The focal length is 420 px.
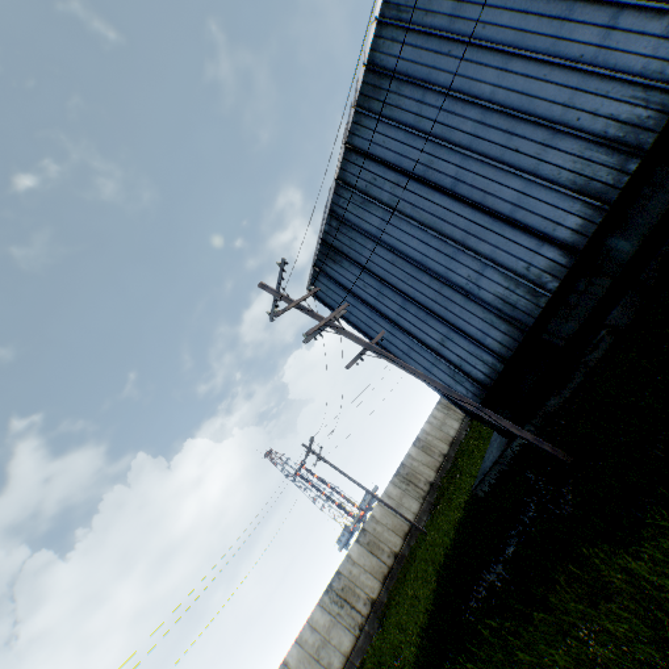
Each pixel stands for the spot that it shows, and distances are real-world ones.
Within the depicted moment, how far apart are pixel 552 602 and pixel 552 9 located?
1395 cm

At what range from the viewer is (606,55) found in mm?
11074

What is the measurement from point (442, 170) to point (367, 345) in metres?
7.28

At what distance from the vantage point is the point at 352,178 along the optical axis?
17404 millimetres

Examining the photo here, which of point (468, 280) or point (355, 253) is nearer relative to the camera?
point (468, 280)

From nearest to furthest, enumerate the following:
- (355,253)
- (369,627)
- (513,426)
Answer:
(513,426) < (355,253) < (369,627)

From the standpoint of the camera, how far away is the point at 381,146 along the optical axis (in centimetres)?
1607

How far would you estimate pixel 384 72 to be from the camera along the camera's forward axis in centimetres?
1497

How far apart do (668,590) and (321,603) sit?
25677 mm

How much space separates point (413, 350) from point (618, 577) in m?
12.3

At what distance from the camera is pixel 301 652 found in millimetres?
24088

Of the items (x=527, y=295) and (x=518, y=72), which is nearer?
(x=518, y=72)

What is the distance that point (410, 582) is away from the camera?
22.1 m

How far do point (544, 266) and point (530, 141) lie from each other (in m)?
3.77

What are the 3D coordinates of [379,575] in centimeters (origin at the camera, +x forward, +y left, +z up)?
(2868, -284, -1579)

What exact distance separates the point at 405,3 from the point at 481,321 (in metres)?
11.1

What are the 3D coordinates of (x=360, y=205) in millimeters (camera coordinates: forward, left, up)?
(17564, -1056, 5446)

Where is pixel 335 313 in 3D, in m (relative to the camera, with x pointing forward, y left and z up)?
(12.56, -0.01, 0.67)

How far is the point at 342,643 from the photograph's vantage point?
25.0 metres

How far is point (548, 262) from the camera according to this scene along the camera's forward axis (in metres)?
13.5

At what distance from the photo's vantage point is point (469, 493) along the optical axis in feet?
65.0

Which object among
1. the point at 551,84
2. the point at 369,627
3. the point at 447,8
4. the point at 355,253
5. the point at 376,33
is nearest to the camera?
the point at 551,84

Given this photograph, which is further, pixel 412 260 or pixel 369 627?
pixel 369 627
